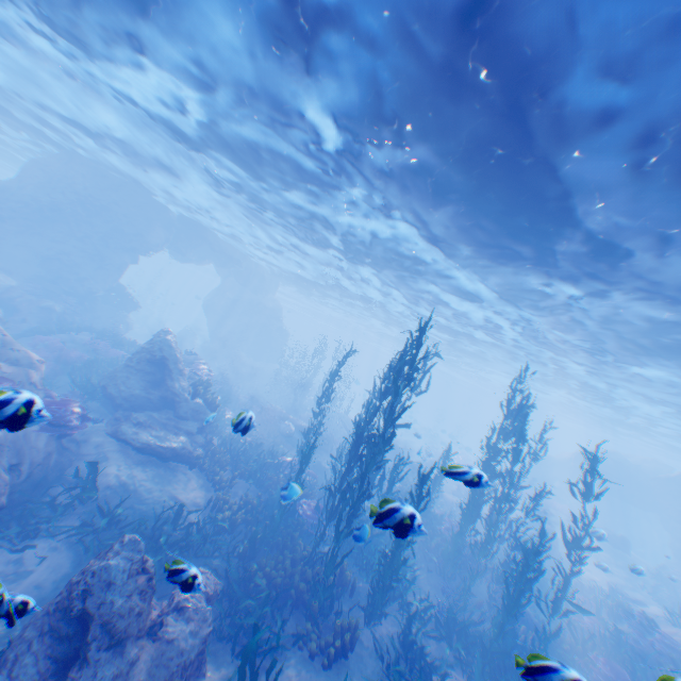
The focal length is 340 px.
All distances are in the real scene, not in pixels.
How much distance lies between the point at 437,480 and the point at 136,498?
474 inches

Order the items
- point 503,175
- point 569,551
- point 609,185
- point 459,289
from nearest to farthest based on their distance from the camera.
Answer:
point 609,185 → point 503,175 → point 569,551 → point 459,289

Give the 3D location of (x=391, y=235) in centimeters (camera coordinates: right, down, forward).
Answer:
(229, -476, 1546)

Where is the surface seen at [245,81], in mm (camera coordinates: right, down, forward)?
(-2666, -7253, 9531)

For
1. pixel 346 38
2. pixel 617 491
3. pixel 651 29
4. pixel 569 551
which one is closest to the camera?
pixel 651 29

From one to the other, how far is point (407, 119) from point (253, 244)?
22.1m

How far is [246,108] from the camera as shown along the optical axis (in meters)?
10.7

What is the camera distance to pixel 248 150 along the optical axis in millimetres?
13305

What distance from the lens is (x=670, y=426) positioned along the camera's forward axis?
2950 centimetres

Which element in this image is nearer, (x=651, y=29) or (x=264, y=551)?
(x=651, y=29)

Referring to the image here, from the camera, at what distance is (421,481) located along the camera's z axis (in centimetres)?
914

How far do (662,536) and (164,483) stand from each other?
167 feet

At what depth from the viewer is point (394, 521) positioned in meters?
4.27

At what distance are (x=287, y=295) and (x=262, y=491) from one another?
134 ft

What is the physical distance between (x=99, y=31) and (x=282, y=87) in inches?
240

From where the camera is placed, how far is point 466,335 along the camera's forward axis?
2850 centimetres

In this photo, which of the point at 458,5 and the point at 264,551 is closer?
the point at 458,5

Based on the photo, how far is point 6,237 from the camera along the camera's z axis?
74.2 ft

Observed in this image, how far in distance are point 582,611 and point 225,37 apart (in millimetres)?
17517

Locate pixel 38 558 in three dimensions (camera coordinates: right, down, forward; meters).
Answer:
(-7.16, 5.16, 8.08)

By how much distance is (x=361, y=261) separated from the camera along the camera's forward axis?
20.9m

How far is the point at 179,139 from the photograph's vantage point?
49.1 ft

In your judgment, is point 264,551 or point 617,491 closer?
point 264,551
